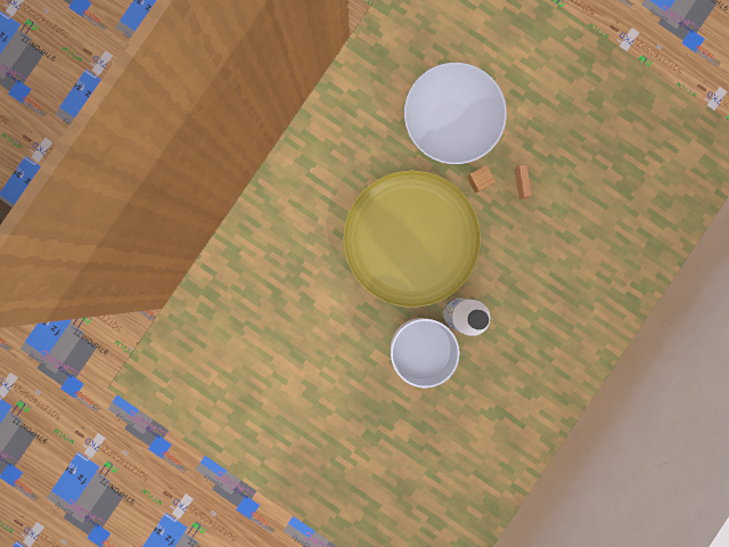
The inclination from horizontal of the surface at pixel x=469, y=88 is 45 degrees.
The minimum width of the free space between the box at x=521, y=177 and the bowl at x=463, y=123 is 0.059 meters.
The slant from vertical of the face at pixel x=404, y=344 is 90 degrees.
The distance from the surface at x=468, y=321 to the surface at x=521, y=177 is 0.306 meters.
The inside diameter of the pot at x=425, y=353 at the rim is 0.109 meters.
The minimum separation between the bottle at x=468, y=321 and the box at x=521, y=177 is 0.204 meters.
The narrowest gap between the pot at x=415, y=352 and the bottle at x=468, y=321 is 0.007 meters.
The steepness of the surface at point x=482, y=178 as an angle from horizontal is 0 degrees.
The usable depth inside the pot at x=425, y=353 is 0.065 meters.
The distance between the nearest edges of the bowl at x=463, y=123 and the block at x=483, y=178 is 0.021 meters.
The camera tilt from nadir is 1 degree.
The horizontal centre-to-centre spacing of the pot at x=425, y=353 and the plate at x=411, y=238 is 0.197 meters.
